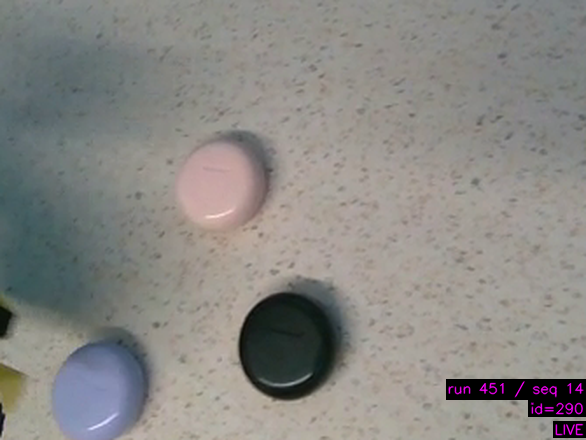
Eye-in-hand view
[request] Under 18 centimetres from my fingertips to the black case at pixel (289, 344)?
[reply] no
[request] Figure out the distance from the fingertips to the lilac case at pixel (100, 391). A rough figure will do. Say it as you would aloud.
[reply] twenty-eight centimetres
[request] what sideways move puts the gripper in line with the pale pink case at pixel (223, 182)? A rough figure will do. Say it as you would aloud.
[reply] five centimetres to the left
